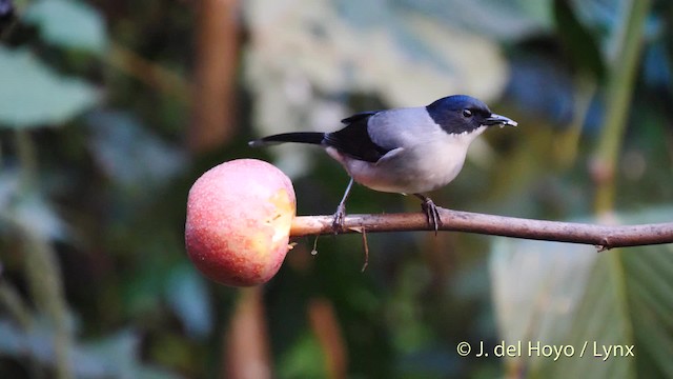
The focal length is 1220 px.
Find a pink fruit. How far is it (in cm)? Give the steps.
Location: (240, 221)
Edge pixels: (226, 284), (253, 159)
Size in the image = √((253 − 226)² + (284 − 159)²) = 128 px
Physical size ≈ 6.2 cm
Depth = focal length × physical size ÷ size in the image = 1220 × 6.2 ÷ 128 = 59.1 cm
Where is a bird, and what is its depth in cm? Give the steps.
Location: (402, 147)
Edge pixels: (250, 145), (515, 124)
Size in the image = √((515 − 250)² + (145 − 124)²) = 266 px
Physical size ≈ 15.5 cm
Depth = focal length × physical size ÷ size in the image = 1220 × 15.5 ÷ 266 = 71.1 cm
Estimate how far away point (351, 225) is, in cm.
58.9
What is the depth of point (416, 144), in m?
0.703
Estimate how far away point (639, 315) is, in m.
0.829
